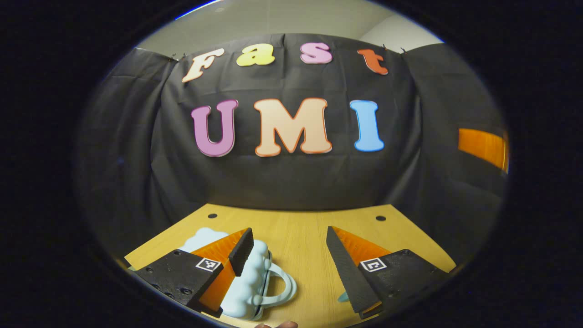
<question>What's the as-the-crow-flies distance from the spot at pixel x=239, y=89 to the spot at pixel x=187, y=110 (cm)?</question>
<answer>Looks like 34.9 centimeters.</answer>
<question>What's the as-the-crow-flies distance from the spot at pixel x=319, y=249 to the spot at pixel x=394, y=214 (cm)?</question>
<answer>Looks like 43.7 centimeters.</answer>
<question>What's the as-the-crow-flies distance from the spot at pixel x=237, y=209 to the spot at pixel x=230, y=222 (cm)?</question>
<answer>Looks like 13.7 centimeters.</answer>
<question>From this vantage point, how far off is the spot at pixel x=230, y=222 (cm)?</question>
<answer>The spot at pixel x=230, y=222 sits about 59.2 centimeters away.</answer>
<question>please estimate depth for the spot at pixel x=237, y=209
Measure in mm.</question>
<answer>The depth is 725 millimeters.</answer>
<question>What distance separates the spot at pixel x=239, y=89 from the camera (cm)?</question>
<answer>Looks like 60.5 centimeters.</answer>
